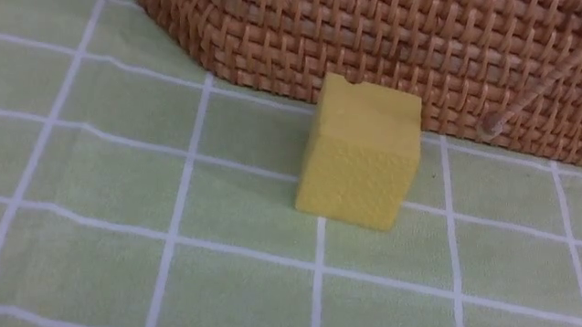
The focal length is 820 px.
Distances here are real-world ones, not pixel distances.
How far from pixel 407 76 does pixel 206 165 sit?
0.266ft

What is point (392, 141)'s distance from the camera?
0.27m

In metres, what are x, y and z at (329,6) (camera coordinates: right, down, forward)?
(0.013, -0.054, 0.290)

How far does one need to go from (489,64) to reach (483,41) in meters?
0.01

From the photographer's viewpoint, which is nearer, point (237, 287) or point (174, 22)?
point (237, 287)

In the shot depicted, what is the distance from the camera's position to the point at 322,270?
0.27 m

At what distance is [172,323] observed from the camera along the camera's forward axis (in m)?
0.24

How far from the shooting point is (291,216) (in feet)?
0.94

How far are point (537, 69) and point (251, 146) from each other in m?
0.11

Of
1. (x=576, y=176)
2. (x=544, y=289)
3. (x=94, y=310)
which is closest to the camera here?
(x=94, y=310)

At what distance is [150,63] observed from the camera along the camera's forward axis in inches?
12.89

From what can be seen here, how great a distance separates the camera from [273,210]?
28.5 cm

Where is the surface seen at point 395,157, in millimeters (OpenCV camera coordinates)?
(34, -2, 270)

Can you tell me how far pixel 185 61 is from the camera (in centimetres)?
33.4

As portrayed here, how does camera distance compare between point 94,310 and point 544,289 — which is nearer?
point 94,310

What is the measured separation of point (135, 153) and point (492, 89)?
0.13 m

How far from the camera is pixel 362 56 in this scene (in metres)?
0.30

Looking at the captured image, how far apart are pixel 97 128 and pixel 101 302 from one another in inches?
3.01

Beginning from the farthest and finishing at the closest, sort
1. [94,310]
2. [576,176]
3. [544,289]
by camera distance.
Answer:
[576,176] > [544,289] > [94,310]

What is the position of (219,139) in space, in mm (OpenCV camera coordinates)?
(-26, -9, 305)

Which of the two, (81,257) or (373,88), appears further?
(373,88)

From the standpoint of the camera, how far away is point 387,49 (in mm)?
299

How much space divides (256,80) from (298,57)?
0.069 ft
